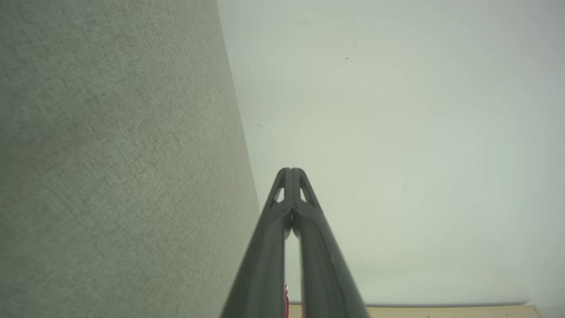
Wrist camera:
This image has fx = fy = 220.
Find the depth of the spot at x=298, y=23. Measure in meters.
0.492 meters.
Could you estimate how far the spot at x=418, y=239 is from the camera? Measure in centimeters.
72.7 centimeters.
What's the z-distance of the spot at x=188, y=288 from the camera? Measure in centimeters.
22.4 centimeters.
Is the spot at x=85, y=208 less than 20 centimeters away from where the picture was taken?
Yes.
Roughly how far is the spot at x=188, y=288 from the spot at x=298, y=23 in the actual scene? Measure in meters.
0.559 meters.
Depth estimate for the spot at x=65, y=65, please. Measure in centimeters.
10.8 centimeters.
